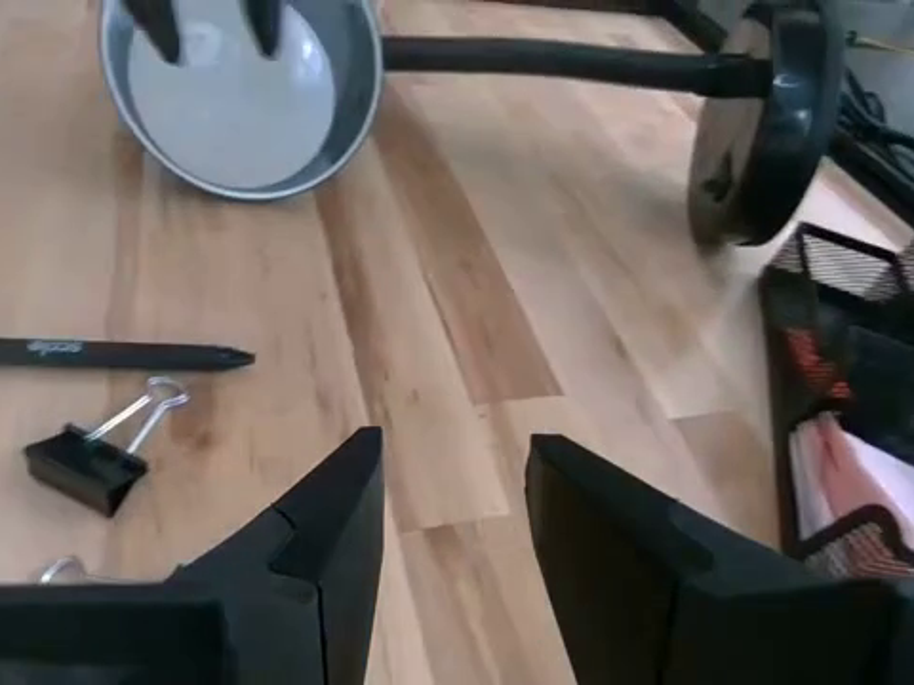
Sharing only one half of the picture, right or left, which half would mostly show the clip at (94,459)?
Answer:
left
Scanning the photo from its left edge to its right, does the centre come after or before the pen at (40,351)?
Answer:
after
